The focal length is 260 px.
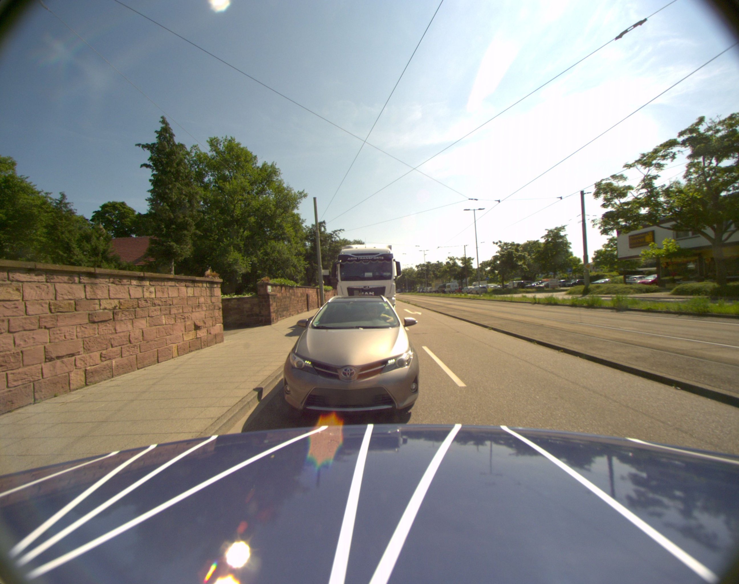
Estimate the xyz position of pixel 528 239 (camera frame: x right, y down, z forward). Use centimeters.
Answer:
(4636, -1633, 7626)

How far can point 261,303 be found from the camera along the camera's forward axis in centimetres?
1249

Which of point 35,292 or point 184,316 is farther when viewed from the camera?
point 184,316

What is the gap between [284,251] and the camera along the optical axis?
95.2 feet

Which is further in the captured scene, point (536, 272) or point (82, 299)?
point (536, 272)

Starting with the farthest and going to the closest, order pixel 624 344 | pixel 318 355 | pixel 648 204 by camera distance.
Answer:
1. pixel 648 204
2. pixel 624 344
3. pixel 318 355

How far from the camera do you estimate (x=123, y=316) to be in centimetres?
488

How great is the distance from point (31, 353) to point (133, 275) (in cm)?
2241

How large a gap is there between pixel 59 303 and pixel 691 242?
38.6 m

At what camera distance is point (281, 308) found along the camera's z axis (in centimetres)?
1445

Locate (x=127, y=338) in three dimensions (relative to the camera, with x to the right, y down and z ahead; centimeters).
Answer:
(-465, 83, 495)

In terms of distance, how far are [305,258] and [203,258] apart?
12.5 metres

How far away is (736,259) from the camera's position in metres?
25.5

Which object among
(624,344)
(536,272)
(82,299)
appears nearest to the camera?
(82,299)

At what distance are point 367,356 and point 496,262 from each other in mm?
48311

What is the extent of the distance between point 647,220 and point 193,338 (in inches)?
1095

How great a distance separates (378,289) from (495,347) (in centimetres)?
485

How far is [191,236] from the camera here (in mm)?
14707

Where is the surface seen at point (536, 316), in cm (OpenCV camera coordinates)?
(805, 102, 1263)

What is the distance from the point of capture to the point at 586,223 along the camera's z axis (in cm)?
2613

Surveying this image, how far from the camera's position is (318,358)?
324 centimetres

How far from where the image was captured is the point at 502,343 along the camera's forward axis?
778cm

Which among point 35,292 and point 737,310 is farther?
point 737,310
